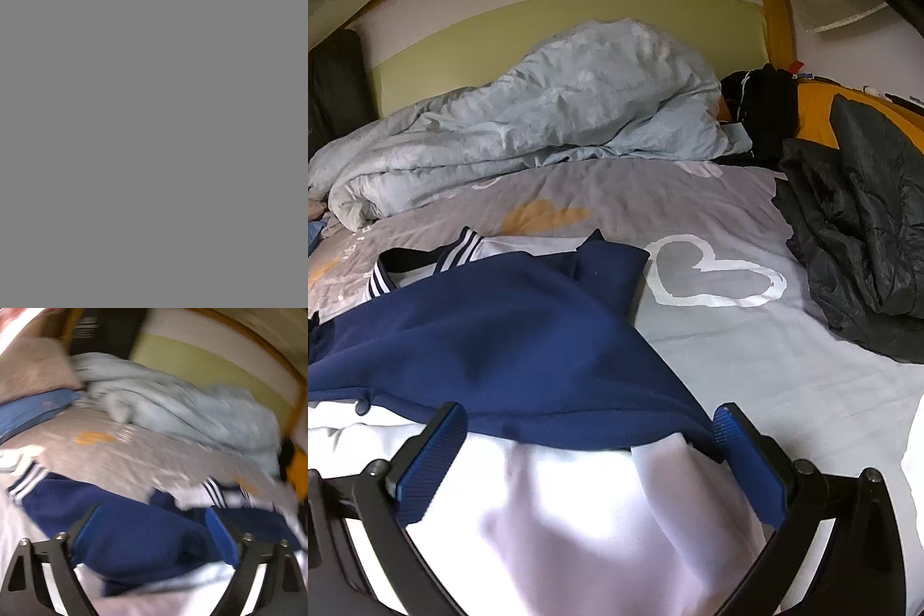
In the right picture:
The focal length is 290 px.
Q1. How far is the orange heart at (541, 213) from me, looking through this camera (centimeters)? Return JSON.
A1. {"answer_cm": 38.8}

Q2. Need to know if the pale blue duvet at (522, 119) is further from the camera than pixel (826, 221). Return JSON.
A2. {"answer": true}

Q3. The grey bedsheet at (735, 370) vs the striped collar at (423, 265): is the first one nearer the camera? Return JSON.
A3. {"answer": true}

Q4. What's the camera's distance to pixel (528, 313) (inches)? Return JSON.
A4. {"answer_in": 7.1}

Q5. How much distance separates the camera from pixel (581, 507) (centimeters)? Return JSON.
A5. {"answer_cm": 10.3}

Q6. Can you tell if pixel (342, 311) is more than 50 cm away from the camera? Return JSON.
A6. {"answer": false}

